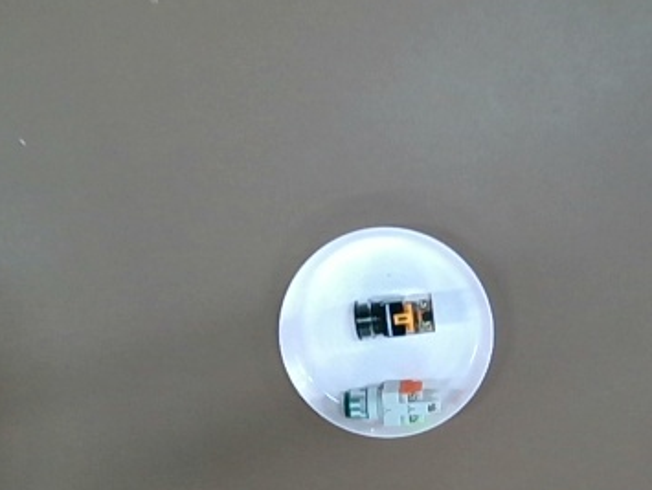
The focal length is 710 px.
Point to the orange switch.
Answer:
(397, 316)

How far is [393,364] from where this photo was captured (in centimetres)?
62.2

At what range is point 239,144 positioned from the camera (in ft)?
2.055

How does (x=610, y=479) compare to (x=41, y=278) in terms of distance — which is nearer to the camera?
(x=610, y=479)

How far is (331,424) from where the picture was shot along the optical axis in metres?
0.636

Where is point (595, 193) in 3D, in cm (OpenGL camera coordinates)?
(23.0, 4.4, -59.1)

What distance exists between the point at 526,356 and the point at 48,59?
1.588 ft

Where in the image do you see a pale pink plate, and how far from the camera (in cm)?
[311, 342], 62.9 cm

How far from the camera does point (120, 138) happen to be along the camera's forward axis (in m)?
0.639

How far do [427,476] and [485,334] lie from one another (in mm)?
144

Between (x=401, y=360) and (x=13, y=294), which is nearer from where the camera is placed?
(x=401, y=360)

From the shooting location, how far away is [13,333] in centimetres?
66.7

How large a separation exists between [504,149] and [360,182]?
12.5cm

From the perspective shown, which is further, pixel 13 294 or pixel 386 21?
pixel 13 294

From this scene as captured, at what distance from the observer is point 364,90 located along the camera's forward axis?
60.9 cm

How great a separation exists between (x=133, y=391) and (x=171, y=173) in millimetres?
201

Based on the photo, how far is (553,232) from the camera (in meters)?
0.598

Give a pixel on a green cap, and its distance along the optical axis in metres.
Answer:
[393, 402], 0.592 metres

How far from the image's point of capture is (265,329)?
0.638 meters

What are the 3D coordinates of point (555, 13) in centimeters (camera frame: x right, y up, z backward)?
(18.9, 19.0, -58.4)
